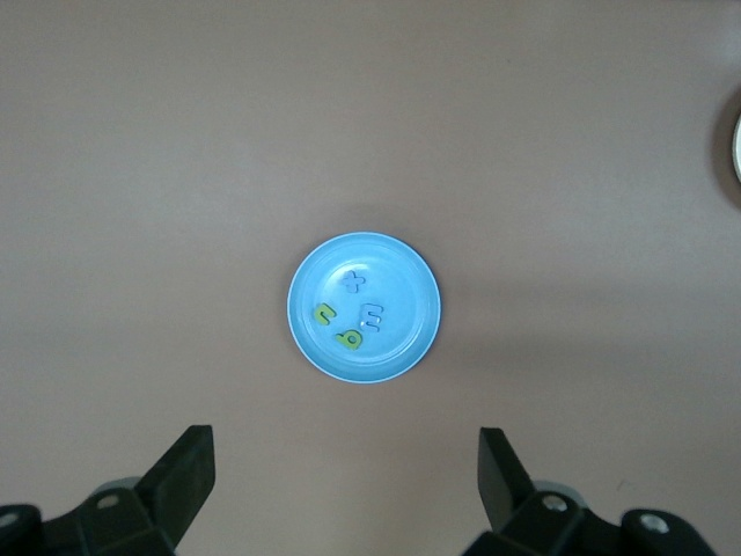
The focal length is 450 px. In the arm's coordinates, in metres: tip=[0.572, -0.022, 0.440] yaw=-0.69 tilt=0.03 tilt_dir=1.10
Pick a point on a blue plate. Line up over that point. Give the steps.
Blue plate: at (364, 294)
Going straight down, the gripper lands at: (369, 308)
Gap right in the picture ~ -0.007 m
Gap up in the picture ~ 0.019 m
Picture right, in the arm's axes = (cos(yaw), sin(yaw)) = (cos(-0.69), sin(-0.69)) = (0.771, -0.637)
Picture up, in the arm's axes = (-sin(yaw), cos(yaw)) = (0.637, 0.771)
Move = gap right * picture right + gap up * picture up = -0.007 * (0.771, -0.637) + 0.019 * (0.637, 0.771) = (0.007, 0.019) m
Goal = tip + move = (0.572, -0.022) + (0.007, 0.019) = (0.579, -0.003) m
Distance to move = sqrt(0.007**2 + 0.019**2) = 0.02025 m
Lined up already (within 0.02 m)? 0.02025 >= 0.02, so no
